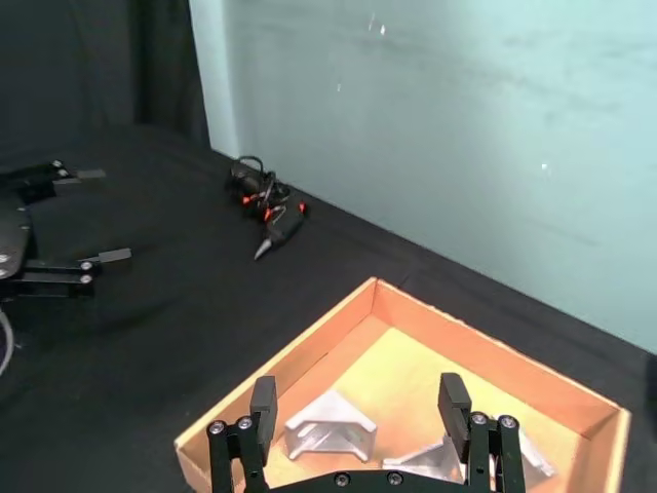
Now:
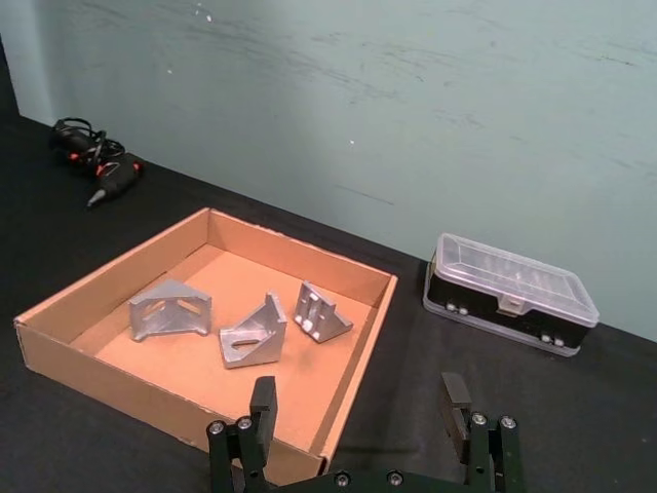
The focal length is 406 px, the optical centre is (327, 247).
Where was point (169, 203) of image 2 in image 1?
[333, 254]
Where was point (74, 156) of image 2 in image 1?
[246, 200]
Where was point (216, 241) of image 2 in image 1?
[380, 313]
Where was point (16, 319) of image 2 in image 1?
[176, 442]
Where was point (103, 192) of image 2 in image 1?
[269, 243]
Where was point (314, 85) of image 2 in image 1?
[502, 99]
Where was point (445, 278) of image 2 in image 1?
out of view
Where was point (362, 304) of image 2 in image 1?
[566, 429]
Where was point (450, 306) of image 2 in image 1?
out of view
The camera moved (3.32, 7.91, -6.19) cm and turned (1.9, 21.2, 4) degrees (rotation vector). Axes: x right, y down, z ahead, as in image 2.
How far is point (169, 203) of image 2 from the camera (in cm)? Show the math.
In image 1: (333, 254)
Lens distortion: small
With the camera's turn undone = (333, 254) rotated by (-1.9, -21.2, -4) degrees = (177, 274)
Shift in y = 274 − 203 = 71 px
Pixels from centre = 274 − 247 = 27 px
Depth = (focal length × move down − pixels from centre × move ahead) / shift = (406 × 7.91 − 27 × (-6.19)) / 71 = (3211.46 − (-167.13)) / 71 = 3378.59 / 71 = 47.6 cm
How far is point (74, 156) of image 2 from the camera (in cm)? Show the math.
In image 1: (246, 200)
Lens distortion: small
With the camera's turn undone = (246, 200) rotated by (-1.9, -21.2, -4) degrees = (66, 220)
Shift in y = 220 − 156 = 64 px
Pixels from centre = 220 − 247 = -27 px
Depth = (focal length × move down − pixels from centre × move ahead) / shift = (406 × 7.91 − (-27) × (-6.19)) / 64 = (3211.46 − 167.13) / 64 = 3044.33 / 64 = 47.6 cm
